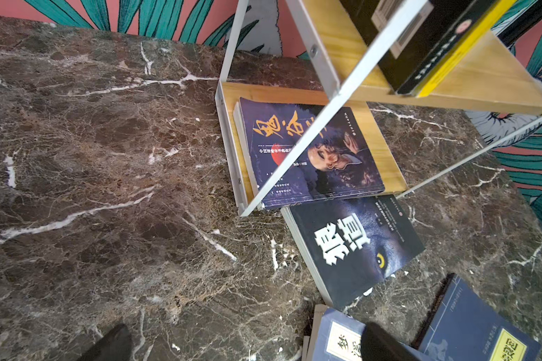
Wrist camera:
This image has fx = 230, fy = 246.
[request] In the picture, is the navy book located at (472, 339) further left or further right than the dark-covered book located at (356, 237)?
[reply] right
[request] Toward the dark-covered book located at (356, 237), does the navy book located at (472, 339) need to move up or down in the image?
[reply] up
